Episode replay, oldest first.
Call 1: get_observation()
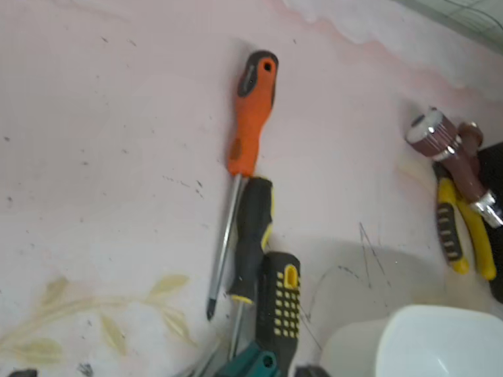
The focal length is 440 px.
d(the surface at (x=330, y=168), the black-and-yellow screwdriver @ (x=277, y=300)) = 135mm
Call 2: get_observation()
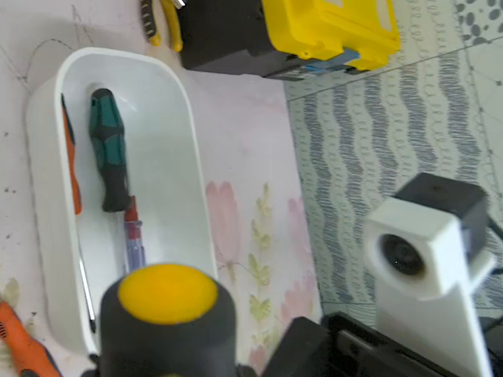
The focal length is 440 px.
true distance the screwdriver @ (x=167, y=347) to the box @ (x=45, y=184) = 294mm
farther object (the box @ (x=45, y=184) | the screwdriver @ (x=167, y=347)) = the box
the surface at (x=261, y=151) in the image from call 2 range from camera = 684mm
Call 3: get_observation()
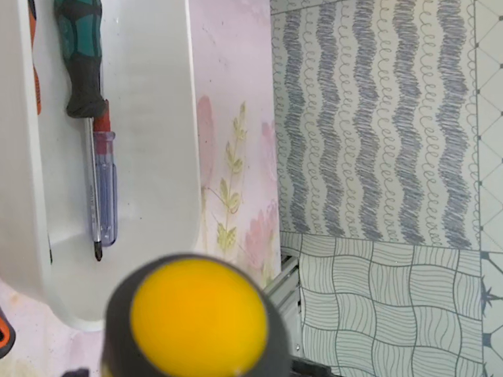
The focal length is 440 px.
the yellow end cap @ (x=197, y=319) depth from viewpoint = 61mm
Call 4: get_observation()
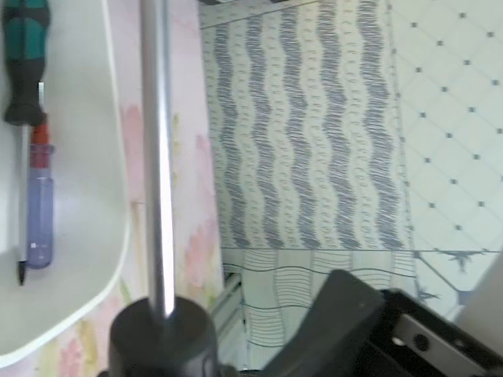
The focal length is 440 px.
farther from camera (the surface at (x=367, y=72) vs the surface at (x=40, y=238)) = the surface at (x=367, y=72)
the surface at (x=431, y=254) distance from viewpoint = 698mm
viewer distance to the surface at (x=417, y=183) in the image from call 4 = 686mm
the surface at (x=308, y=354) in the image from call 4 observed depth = 152mm
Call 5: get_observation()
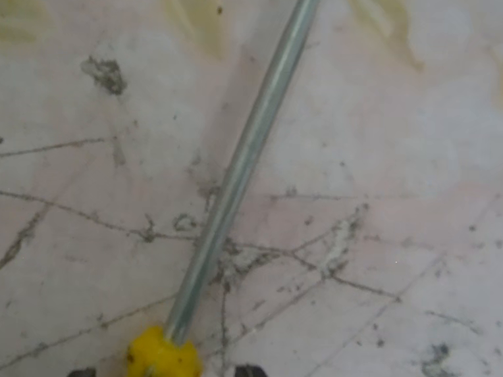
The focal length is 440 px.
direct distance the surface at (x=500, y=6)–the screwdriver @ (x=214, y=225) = 82mm
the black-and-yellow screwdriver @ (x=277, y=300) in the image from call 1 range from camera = 305mm
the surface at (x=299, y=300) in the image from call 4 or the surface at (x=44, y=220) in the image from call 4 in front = the surface at (x=44, y=220) in the image from call 4
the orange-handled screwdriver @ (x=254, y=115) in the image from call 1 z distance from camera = 344mm
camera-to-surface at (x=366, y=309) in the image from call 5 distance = 122mm
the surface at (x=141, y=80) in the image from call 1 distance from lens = 312mm
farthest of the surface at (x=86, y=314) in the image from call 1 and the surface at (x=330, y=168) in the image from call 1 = the surface at (x=330, y=168) in the image from call 1
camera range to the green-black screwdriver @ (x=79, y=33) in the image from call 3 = 274mm
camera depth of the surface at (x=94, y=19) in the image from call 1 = 301mm
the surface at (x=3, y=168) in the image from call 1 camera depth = 242mm
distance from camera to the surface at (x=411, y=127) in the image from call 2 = 767mm
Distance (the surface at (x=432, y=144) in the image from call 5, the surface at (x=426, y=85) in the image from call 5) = 14mm
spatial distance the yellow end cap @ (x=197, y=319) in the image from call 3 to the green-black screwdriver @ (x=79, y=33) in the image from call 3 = 265mm
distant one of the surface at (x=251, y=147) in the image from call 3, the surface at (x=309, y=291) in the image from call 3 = the surface at (x=309, y=291) in the image from call 3
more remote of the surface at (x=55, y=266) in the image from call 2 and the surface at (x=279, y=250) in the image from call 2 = the surface at (x=279, y=250) in the image from call 2
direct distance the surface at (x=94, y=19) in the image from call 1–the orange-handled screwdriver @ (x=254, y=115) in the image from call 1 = 138mm
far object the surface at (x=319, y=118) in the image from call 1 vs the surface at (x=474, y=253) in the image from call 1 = the surface at (x=474, y=253) in the image from call 1
